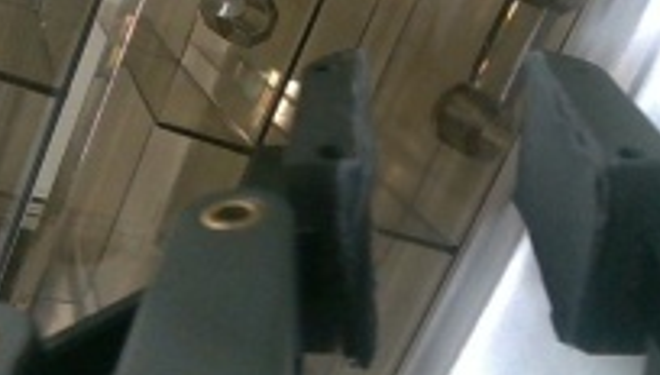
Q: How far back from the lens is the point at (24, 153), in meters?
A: 0.113
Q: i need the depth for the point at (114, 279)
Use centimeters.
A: 11.9
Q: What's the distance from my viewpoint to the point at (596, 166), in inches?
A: 2.8
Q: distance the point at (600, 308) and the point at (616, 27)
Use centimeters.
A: 4.9
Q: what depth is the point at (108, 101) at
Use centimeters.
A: 11.4
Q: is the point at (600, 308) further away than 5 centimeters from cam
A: yep
